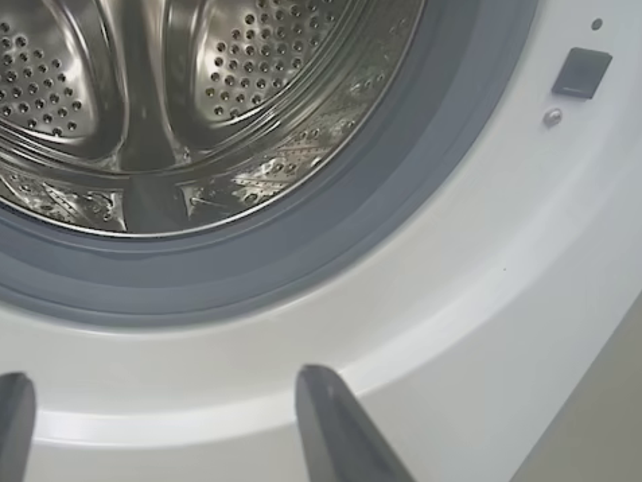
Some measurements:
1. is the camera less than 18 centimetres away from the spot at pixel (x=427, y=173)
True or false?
false
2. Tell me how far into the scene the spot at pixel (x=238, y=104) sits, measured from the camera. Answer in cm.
60.6
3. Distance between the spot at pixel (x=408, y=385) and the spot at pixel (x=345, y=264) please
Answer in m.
0.093
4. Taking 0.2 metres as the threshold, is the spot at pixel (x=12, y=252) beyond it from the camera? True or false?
true
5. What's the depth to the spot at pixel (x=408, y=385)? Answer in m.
0.408
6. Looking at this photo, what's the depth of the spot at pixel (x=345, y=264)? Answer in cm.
36.4
